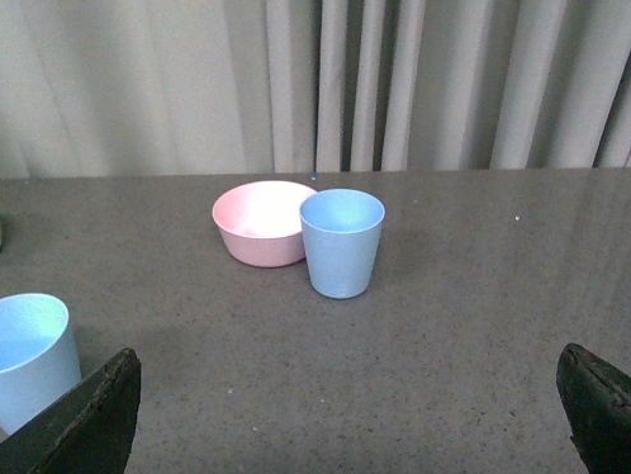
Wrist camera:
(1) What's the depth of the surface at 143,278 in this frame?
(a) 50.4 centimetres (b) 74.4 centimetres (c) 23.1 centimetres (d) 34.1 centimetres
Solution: a
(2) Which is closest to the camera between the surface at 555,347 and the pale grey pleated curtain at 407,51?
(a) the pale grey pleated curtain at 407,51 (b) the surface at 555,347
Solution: b
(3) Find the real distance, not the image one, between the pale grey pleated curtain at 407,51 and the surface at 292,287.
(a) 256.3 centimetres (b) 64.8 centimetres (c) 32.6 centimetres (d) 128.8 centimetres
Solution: c
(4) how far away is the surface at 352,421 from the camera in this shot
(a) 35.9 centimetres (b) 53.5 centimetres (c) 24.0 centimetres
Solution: a
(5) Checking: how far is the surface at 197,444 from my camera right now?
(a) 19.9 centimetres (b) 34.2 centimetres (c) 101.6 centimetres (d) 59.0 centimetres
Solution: b
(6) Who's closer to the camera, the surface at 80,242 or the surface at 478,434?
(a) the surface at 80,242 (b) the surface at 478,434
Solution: b
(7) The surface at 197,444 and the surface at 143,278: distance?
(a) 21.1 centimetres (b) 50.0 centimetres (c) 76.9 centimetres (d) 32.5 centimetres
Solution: a
